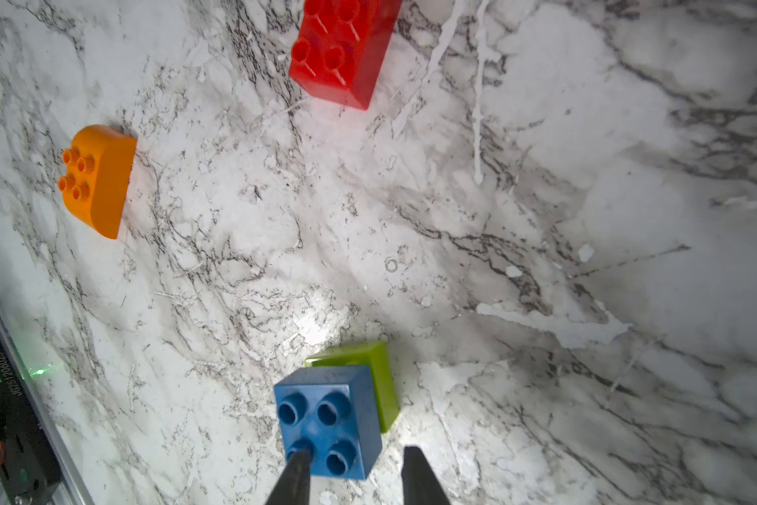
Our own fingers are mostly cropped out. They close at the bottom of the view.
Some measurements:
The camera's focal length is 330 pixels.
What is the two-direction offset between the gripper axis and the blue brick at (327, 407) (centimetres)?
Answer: left 0.9 centimeters, up 0.3 centimeters
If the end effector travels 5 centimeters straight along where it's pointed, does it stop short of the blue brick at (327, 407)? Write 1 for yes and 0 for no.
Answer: 0
